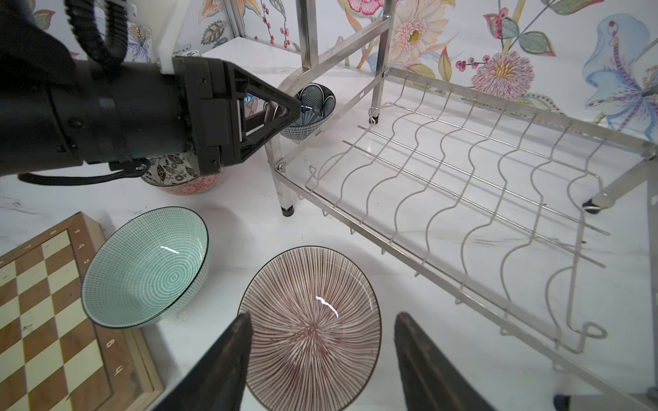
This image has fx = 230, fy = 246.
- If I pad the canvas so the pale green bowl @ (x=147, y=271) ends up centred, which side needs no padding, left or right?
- right
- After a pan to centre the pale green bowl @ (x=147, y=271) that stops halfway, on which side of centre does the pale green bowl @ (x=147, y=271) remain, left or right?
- left
